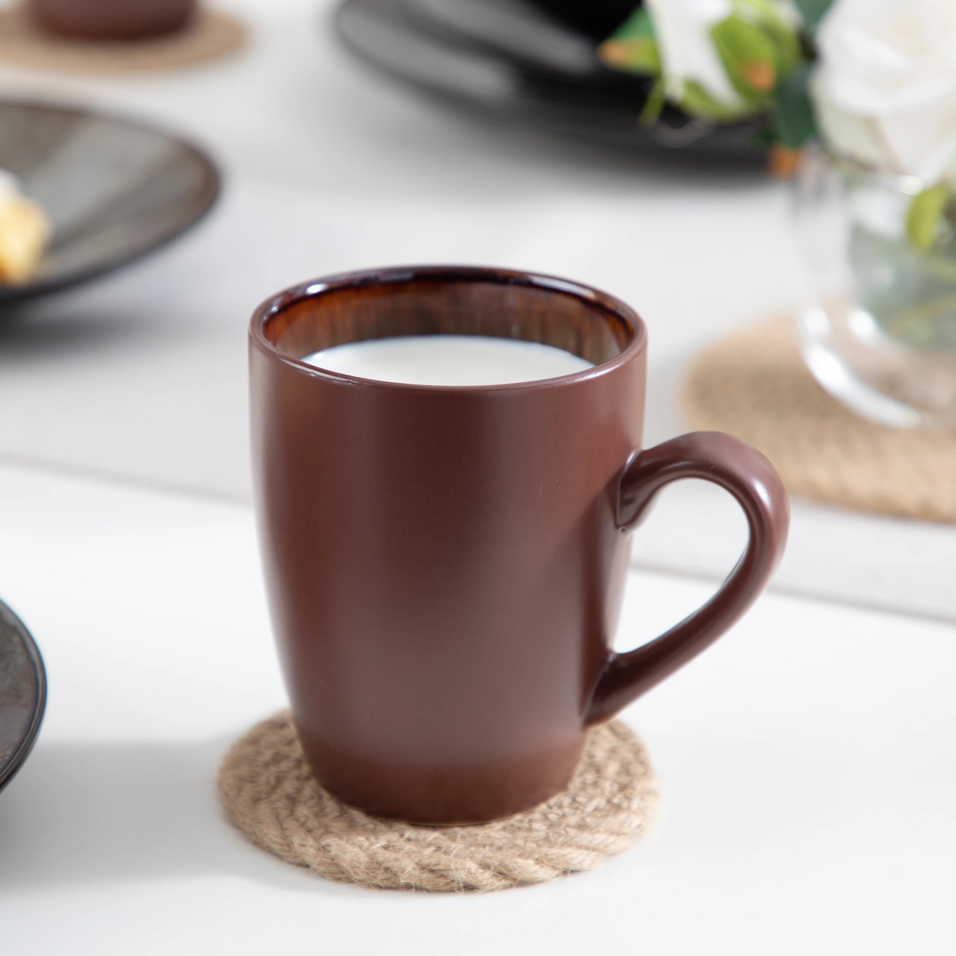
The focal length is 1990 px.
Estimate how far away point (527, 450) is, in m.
0.412
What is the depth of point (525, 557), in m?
0.421
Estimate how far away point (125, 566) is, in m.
0.565
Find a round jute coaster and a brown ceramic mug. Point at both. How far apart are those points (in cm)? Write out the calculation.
Round jute coaster: at (437, 853), depth ~ 43.7 cm
Brown ceramic mug: at (468, 538), depth ~ 41.6 cm
Offset in the image plane ~ 7.0 cm
Depth offset = 43.7 - 41.6 = 2.1 cm
Distance = sqrt(offset in the image plane**2 + depth offset**2) = sqrt(7.0**2 + 2.1**2) = 7.3 cm
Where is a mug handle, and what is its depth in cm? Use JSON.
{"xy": [740, 580], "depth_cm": 43.0}
